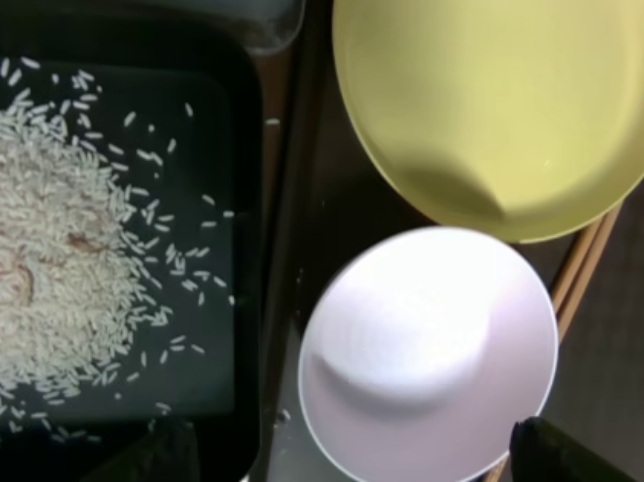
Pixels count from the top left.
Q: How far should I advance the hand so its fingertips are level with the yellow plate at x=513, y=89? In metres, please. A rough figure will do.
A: 0.19 metres
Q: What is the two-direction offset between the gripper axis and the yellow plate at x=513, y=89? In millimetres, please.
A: 81 millimetres to the right, 43 millimetres up
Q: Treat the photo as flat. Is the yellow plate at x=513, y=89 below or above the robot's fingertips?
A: above
